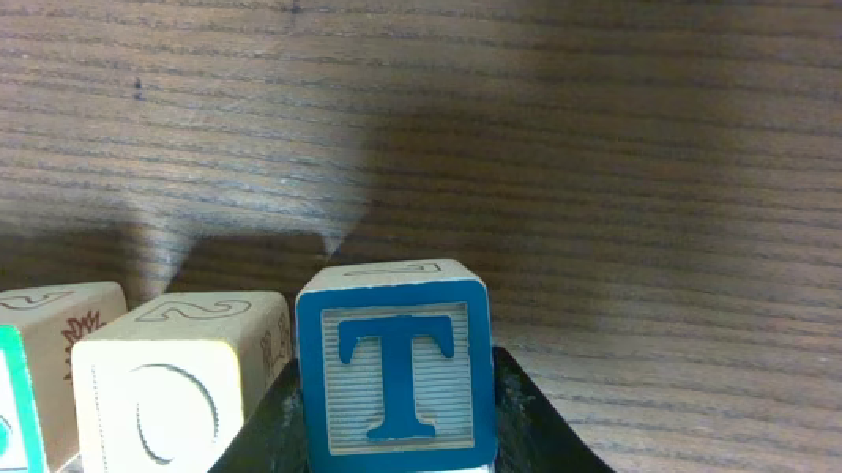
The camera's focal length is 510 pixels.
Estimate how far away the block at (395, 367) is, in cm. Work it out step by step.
Actual span: about 3.0 cm
Opposite edges: (302, 372), (491, 362)
Apparent span = sqrt((491 - 302)^2 + (372 - 362)^2) = 189 px
Distance from the camera = focal length * actual span / apparent span = 510 * 3.0 / 189 = 8.1 cm
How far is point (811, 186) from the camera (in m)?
0.10
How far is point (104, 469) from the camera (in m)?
0.09
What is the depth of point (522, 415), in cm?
7.1
